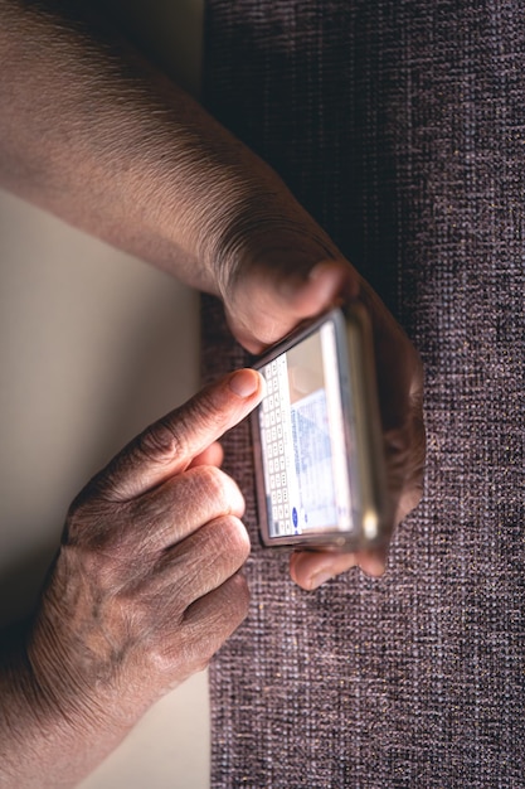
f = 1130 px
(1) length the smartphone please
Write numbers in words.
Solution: Fourteen centimetres.
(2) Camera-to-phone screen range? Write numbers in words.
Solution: Seventy centimetres.
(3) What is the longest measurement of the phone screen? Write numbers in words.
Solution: Twelve centimetres.
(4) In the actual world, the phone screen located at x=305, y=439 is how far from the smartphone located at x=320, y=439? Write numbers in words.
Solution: Three centimetres.
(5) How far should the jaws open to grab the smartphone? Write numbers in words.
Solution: Eight centimetres.
